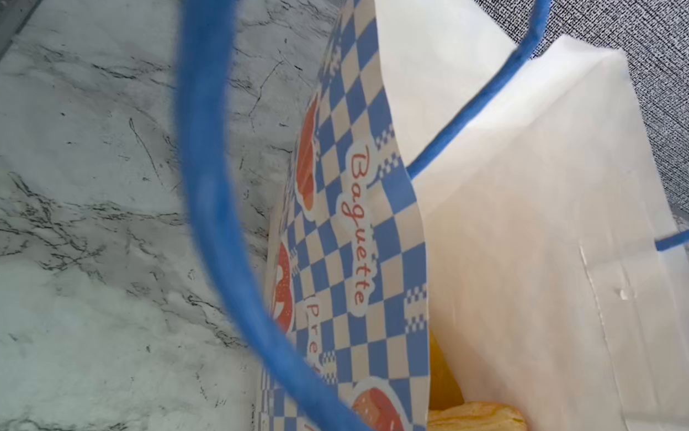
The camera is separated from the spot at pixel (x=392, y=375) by 8 cm.
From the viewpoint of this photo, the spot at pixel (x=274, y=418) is 17 cm away.
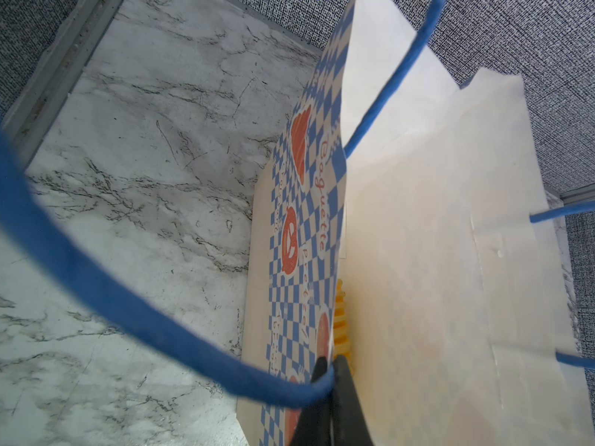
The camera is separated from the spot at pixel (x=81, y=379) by 27 cm.
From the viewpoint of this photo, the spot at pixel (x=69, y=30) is 35 cm away.
